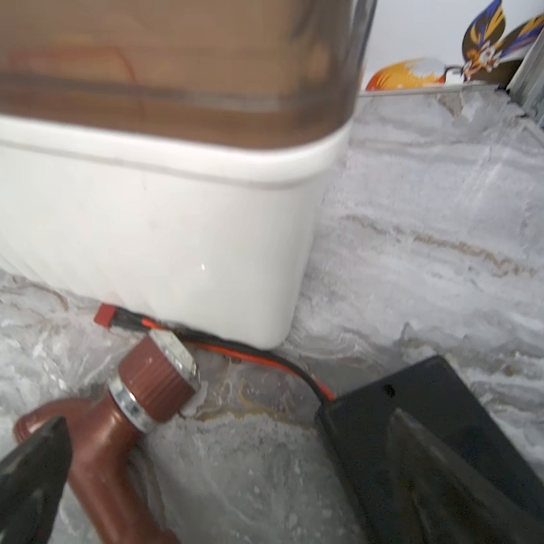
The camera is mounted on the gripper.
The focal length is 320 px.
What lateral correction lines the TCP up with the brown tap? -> left: 3.6 centimeters
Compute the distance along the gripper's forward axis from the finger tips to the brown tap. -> about 4.3 centimeters
